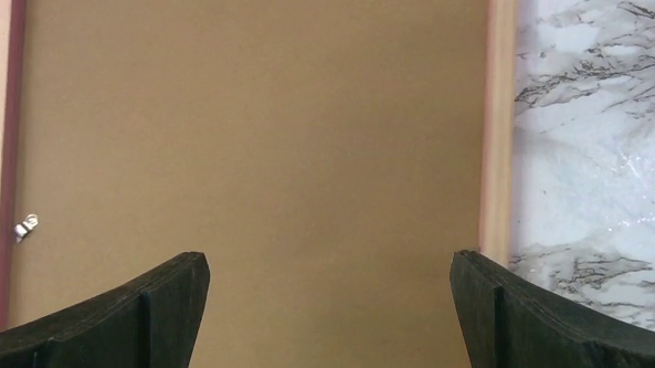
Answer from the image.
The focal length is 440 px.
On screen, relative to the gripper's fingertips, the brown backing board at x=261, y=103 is higher.
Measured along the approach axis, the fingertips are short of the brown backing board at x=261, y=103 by 0.16 m.
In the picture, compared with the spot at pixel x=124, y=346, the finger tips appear higher.
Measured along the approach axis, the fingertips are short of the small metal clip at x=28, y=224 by 0.12 m.
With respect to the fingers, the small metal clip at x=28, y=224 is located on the left.
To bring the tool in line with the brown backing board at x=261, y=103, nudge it left.
